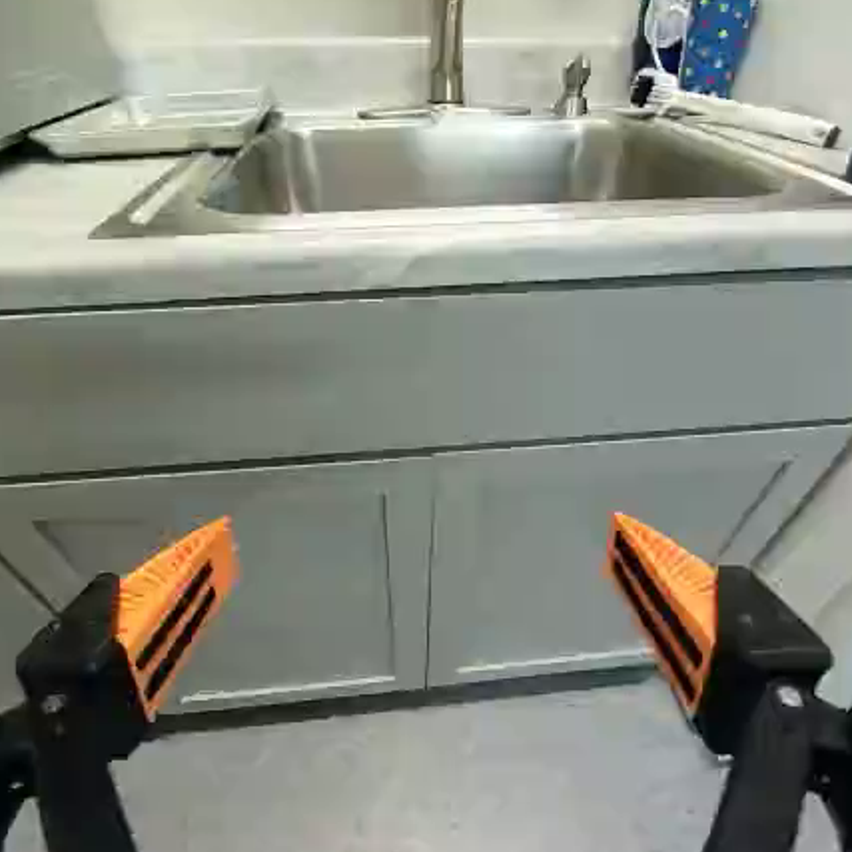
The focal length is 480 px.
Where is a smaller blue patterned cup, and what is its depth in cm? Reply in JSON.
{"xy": [719, 42], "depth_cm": 62.6}
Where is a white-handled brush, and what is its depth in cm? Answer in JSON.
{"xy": [753, 118], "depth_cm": 59.4}
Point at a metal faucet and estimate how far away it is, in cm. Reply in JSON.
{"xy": [449, 26], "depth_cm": 63.5}
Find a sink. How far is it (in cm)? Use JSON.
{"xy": [499, 162], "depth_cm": 71.4}
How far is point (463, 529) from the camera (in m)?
0.551
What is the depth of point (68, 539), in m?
0.490
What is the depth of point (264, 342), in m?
0.358
